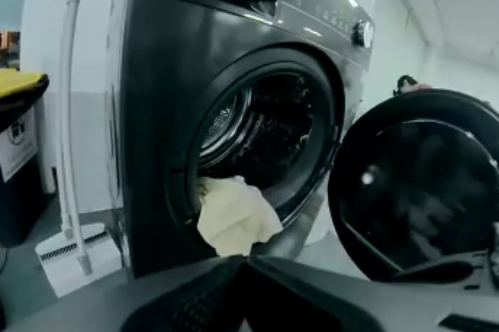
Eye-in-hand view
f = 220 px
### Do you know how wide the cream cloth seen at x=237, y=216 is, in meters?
about 0.135 meters

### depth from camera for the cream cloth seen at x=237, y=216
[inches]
about 14.9 inches

